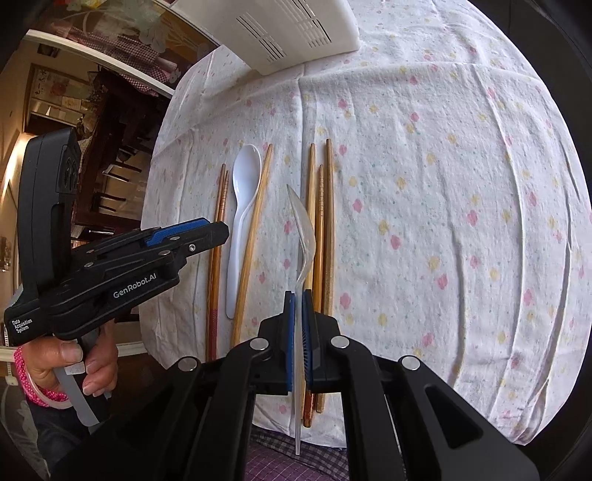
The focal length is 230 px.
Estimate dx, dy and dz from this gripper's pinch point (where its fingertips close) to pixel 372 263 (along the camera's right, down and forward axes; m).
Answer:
(0.054, -0.023, 0.025)

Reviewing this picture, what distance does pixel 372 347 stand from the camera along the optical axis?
0.146 metres

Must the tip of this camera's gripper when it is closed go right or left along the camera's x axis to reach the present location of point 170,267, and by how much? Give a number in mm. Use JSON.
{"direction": "left", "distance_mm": 67}

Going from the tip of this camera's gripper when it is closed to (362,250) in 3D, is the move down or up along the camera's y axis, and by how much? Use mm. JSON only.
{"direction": "up", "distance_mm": 32}

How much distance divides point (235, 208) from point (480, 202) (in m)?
0.216

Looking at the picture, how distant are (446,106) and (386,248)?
133mm

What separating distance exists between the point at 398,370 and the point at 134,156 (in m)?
3.291

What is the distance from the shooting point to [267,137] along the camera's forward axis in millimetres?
213

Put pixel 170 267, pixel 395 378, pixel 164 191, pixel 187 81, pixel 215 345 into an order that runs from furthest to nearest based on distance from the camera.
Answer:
pixel 187 81, pixel 164 191, pixel 215 345, pixel 170 267, pixel 395 378

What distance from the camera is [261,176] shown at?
0.208 m

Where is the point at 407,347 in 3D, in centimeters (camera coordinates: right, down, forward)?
(7.9, 7.2, 13.3)

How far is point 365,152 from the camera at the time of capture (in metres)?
0.164

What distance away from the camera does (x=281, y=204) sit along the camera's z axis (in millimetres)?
196

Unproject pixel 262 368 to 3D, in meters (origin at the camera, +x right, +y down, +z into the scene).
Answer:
(-0.011, 0.044, 0.073)

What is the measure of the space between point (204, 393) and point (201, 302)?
0.610ft

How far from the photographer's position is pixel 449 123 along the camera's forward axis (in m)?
0.129

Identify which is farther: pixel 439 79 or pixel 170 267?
pixel 439 79

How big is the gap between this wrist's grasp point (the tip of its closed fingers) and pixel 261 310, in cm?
7.5

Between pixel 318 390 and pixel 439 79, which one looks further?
pixel 439 79

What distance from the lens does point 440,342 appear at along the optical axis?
0.122m

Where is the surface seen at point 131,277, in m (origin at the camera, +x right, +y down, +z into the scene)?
(-0.080, 0.016, 0.091)

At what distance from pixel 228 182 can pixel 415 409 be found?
24.2 centimetres

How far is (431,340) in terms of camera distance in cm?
12.6

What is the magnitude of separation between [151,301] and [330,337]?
0.317m

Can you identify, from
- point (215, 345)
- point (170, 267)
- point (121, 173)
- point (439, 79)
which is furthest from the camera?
point (121, 173)

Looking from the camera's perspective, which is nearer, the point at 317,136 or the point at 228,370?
the point at 228,370

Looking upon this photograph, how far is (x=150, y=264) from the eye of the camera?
0.325ft
